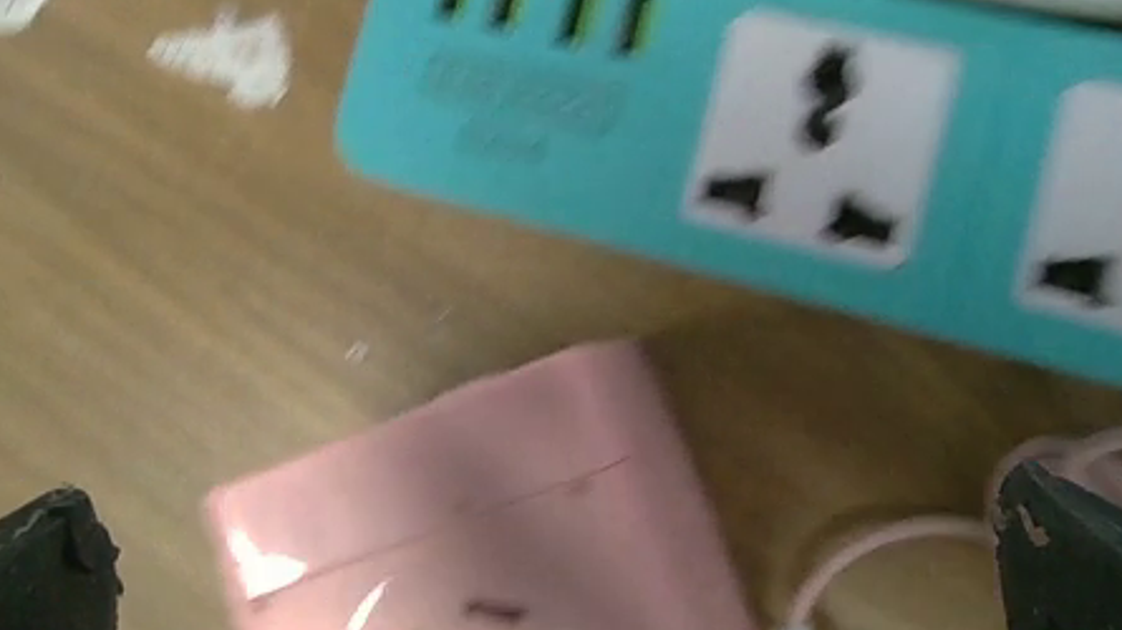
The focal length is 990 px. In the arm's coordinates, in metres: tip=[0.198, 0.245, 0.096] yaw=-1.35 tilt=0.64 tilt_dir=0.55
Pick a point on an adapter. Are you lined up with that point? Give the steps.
Adapter: pixel (485, 601)
Spot straight below the gripper: (609, 498)
Error right in the image ~ -0.015 m
Error up in the image ~ -0.013 m
Image right, in the arm's axes = (cos(yaw), sin(yaw)) = (cos(-1.35), sin(-1.35)) = (0.219, -0.976)
Image up, in the arm's axes = (-sin(yaw), cos(yaw)) = (0.976, 0.219)
Move = error right * image right + error up * image up = -0.015 * (0.219, -0.976) + (-0.013) * (0.976, 0.219) = (-0.016, 0.012) m
Target = tip + move = (0.198, 0.245) + (-0.016, 0.012) = (0.182, 0.257) m
Distance to move = sqrt((-0.016)**2 + 0.012**2) = 0.02000 m
Lined up (within 0.02 m)? 0.02000 >= 0.02, so no
